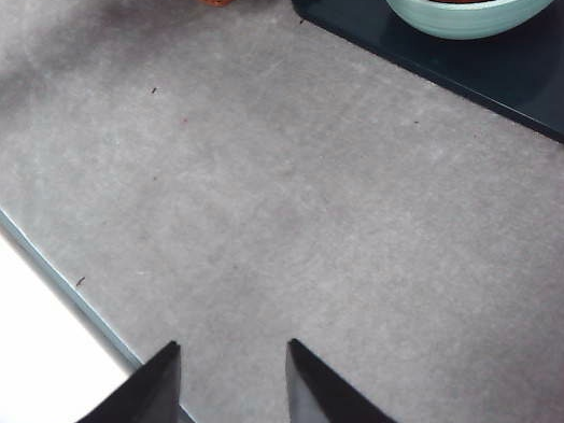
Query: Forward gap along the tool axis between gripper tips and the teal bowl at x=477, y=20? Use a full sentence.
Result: Counting only the direction the gripper points, the teal bowl at x=477, y=20 is ahead of the jaw tips by 7 in.
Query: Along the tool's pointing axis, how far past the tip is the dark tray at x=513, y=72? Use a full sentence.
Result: Measured along the approach axis, the fingertips are short of the dark tray at x=513, y=72 by 8 in.
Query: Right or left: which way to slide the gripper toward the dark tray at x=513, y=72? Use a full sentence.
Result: Relative to the end effector, the dark tray at x=513, y=72 falls on the right.
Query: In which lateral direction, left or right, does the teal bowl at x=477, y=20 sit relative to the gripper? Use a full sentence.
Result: With respect to the fingers, the teal bowl at x=477, y=20 is located on the right.
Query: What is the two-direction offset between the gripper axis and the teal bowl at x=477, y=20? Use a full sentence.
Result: The sideways and vertical offset from the gripper's axis to the teal bowl at x=477, y=20 is 5 in to the right and 3 in up.
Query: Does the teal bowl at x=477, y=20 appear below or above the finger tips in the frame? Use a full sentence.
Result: In the frame, the teal bowl at x=477, y=20 is above the finger tips.
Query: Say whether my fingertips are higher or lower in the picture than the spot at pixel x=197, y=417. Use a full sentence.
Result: The fingertips are higher in the picture.
